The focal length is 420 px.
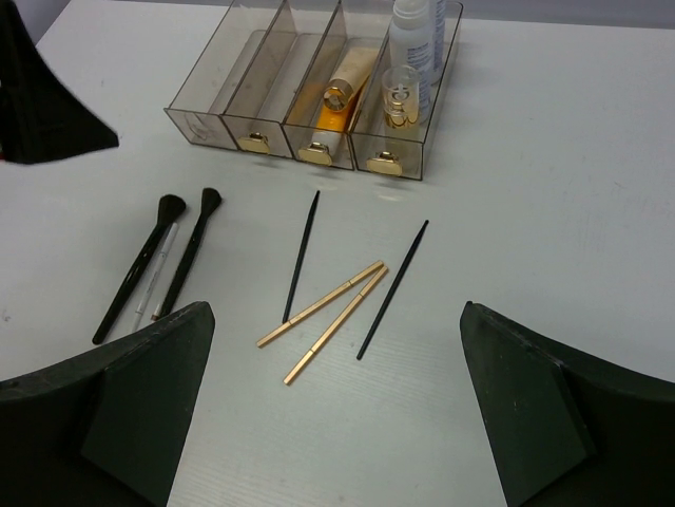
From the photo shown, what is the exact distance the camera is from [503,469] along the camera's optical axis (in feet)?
0.360

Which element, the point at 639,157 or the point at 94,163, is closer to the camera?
the point at 639,157

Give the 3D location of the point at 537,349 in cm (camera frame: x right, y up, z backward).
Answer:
(4.7, -2.2, -9.4)

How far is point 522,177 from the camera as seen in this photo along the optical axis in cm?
44.9

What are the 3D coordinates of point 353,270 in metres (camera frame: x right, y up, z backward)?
(0.021, -0.020, -0.436)

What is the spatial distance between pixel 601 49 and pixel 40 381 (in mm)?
639

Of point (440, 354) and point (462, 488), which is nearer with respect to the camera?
point (462, 488)

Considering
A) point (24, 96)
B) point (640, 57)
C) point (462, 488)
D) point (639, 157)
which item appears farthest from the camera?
point (640, 57)

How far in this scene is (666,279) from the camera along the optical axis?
378mm

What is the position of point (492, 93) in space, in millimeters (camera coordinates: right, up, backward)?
(194, 194, -506)

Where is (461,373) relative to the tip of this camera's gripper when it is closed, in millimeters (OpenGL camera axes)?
(116, -89, -226)

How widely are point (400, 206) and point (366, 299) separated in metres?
0.113

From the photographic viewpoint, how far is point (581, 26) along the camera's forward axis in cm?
52.9

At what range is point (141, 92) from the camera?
62.1 centimetres

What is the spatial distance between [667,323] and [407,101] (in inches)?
12.04

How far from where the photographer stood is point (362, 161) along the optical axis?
0.469 m

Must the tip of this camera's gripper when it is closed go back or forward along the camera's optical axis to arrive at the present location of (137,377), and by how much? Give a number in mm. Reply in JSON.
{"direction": "back", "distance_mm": 54}

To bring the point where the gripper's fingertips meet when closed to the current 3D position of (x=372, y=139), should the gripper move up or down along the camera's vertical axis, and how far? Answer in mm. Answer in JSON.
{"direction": "up", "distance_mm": 137}

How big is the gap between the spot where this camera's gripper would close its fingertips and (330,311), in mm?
276

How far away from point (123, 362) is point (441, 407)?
330mm

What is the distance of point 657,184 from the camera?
16.47 inches

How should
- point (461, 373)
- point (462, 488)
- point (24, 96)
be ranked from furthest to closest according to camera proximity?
point (461, 373)
point (462, 488)
point (24, 96)

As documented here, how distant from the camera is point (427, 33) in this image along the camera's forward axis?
1.304ft

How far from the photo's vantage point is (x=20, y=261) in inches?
20.54

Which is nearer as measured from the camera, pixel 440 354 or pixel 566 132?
pixel 440 354

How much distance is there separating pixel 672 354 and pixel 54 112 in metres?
0.523

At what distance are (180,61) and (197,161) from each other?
0.680 ft
